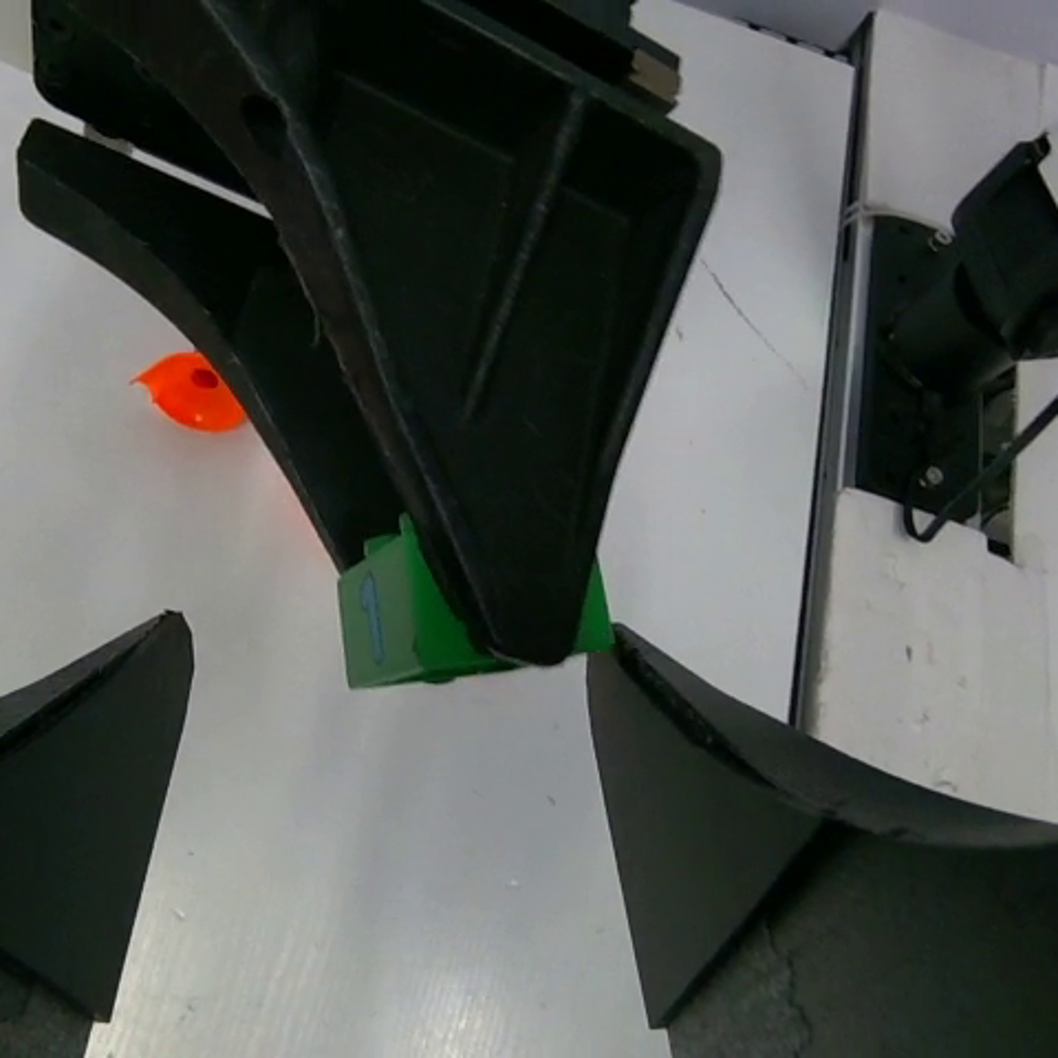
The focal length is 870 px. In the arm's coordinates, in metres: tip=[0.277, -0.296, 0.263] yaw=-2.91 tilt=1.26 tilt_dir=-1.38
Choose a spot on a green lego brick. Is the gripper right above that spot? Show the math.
Green lego brick: at (406, 638)
Spot straight below the gripper: (386, 636)
Error right in the picture ≈ 0.001 m
Error up in the picture ≈ -0.006 m
Picture right, in the arm's axes = (cos(yaw), sin(yaw)) = (cos(-2.91), sin(-2.91)) = (-0.973, -0.230)
Picture up, in the arm's axes = (-sin(yaw), cos(yaw)) = (0.230, -0.973)
Move = error right × picture right + error up × picture up = 0.001 × (-0.973, -0.230) + (-0.006) × (0.230, -0.973) = (-0.002, 0.006) m
Goal = tip + move = (0.277, -0.296) + (-0.002, 0.006) = (0.275, -0.290) m
Distance to move = √((-0.002)² + 0.006²) = 0.006 m
Lined up (within 0.02 m)? 0.006 < 0.02, so yes
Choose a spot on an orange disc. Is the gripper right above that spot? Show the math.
Orange disc: at (186, 386)
Spot straight below the gripper: (386, 636)
Error right in the picture ≈ -0.080 m
Error up in the picture ≈ 0.181 m
Picture right, in the arm's axes = (cos(yaw), sin(yaw)) = (cos(-2.91), sin(-2.91)) = (-0.973, -0.230)
Picture up, in the arm's axes = (-sin(yaw), cos(yaw)) = (0.230, -0.973)
Move = error right × picture right + error up × picture up = -0.080 × (-0.973, -0.230) + 0.181 × (0.230, -0.973) = (0.119, -0.158) m
Goal = tip + move = (0.277, -0.296) + (0.119, -0.158) = (0.396, -0.454) m
Distance to move = √(0.119² + (-0.158)²) = 0.198 m
Lined up (within 0.02 m)? 0.198 ≥ 0.02, so no
